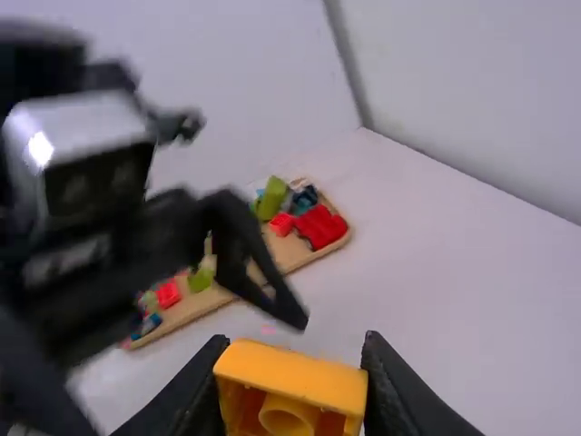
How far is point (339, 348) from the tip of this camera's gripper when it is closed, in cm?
29.5

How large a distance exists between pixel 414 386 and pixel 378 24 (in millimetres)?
706

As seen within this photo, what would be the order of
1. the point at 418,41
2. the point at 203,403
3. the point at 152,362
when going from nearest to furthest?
the point at 203,403 < the point at 152,362 < the point at 418,41

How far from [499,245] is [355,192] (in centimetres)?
26.8

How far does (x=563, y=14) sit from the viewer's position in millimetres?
327

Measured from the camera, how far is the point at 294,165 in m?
0.834

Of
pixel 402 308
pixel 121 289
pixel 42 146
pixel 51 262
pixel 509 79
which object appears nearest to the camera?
pixel 42 146

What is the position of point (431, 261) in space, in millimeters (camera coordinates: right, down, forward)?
(166, 46, 421)

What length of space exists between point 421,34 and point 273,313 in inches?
20.46

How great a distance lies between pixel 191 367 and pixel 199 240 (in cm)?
15.0

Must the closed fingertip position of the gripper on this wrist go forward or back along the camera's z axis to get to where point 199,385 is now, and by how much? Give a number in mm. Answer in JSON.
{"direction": "back", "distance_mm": 29}

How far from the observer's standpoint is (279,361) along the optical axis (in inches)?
2.93

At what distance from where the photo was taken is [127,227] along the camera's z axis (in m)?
0.173

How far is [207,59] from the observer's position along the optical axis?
0.705 m

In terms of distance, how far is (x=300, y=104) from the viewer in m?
0.801

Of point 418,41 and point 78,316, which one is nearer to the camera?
point 78,316

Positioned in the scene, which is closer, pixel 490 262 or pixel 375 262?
pixel 490 262

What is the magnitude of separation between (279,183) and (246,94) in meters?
0.253

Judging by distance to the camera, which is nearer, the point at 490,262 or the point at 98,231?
the point at 98,231

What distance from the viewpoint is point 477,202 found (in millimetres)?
481

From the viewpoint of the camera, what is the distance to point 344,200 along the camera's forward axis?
615 mm

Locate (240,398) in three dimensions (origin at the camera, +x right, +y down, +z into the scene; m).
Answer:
(-0.012, 0.042, 0.085)

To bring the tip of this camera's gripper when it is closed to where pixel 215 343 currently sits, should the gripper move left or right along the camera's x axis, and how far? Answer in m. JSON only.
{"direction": "left", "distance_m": 0.019}

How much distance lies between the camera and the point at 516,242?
0.397 metres

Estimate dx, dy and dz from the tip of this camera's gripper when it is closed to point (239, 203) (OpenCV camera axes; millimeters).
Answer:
(-30, -45, 106)

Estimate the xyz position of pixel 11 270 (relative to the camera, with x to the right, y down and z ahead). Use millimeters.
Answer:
(-116, 20, 146)

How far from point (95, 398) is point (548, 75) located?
0.641 meters
